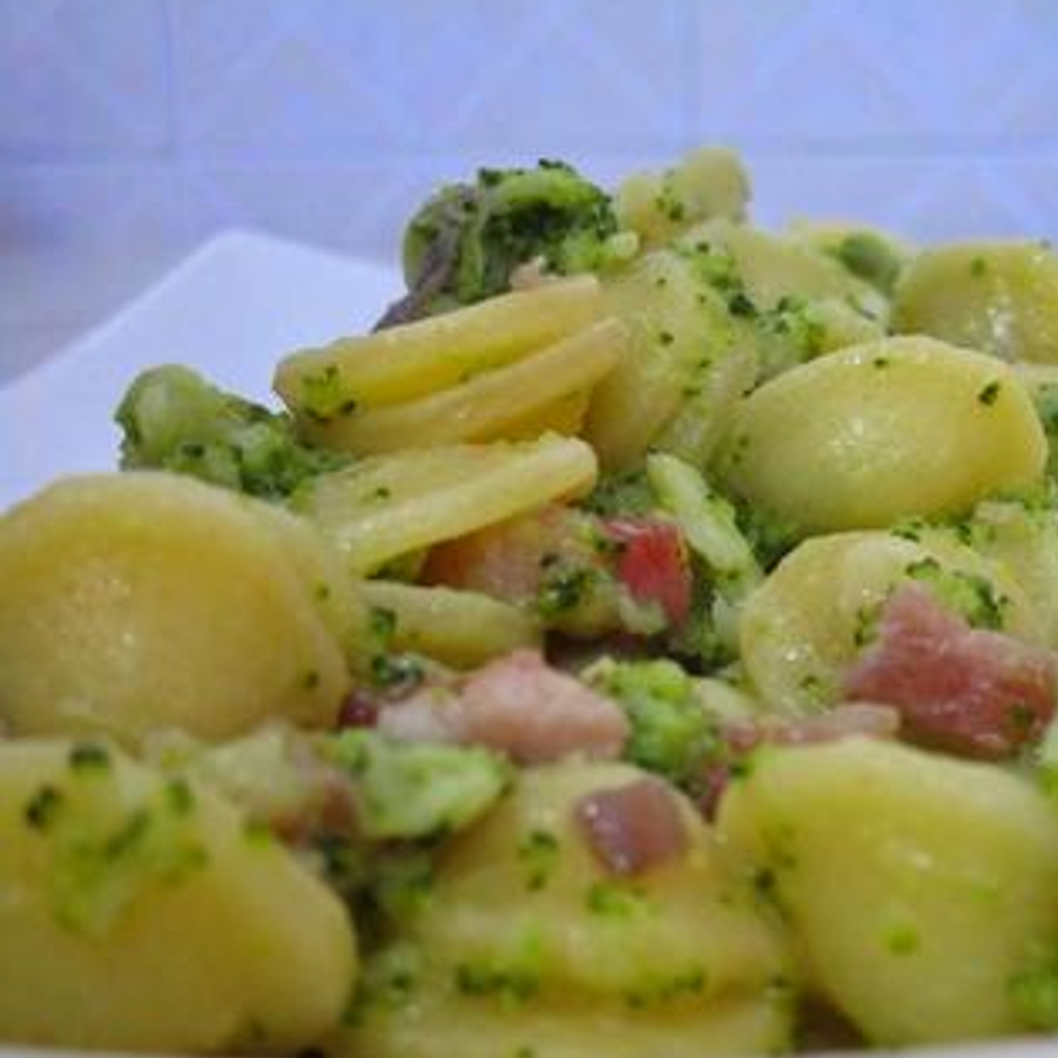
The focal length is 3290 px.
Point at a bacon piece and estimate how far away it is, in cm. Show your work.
Location: (513, 712)
Edge pixels: (382, 709), (625, 719)
Size in the image = √((625 - 382)² + (719 - 709)²) = 243 px
Physical size ≈ 1.4 cm
Depth = focal length · physical size / size in the image = 3290 · 1.4 / 243 = 19.0 cm
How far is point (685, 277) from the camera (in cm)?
23.0
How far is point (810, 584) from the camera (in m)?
0.212
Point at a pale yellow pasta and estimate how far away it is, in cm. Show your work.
Location: (581, 948)
Edge pixels: (385, 955), (783, 941)
Size in the image = √((783 - 385)² + (955 - 941)²) = 398 px
Physical size ≈ 2.1 cm
Depth = focal length · physical size / size in the image = 3290 · 2.1 / 398 = 17.4 cm
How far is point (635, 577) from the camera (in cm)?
21.1
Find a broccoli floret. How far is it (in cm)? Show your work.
Location: (503, 237)
Edge pixels: (379, 325), (608, 197)
Size in the image = √((608 - 379)² + (325 - 197)²) = 262 px
Physical size ≈ 1.8 cm
Depth = focal length · physical size / size in the image = 3290 · 1.8 / 262 = 22.6 cm
